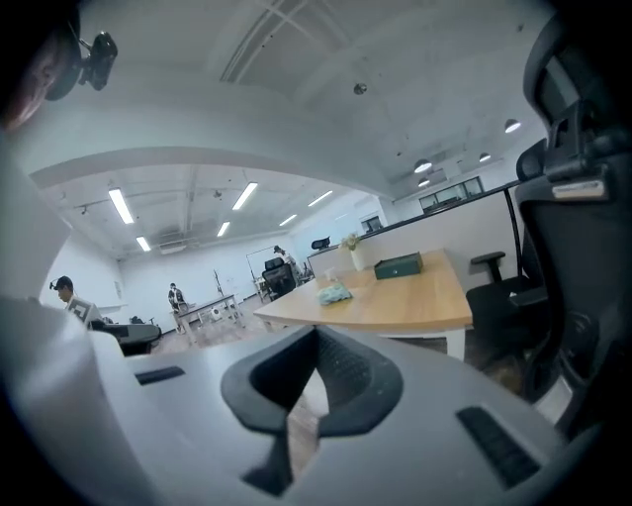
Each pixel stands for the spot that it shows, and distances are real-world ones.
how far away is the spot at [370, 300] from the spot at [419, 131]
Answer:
4.97 metres
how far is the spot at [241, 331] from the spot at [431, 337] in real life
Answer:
3.24 metres
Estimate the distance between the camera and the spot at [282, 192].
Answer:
4.37 metres
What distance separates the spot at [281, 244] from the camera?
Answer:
5.80 metres
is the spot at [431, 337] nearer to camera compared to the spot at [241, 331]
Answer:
Yes
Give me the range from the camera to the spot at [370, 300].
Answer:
0.60 metres
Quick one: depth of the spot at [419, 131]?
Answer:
2.89 metres
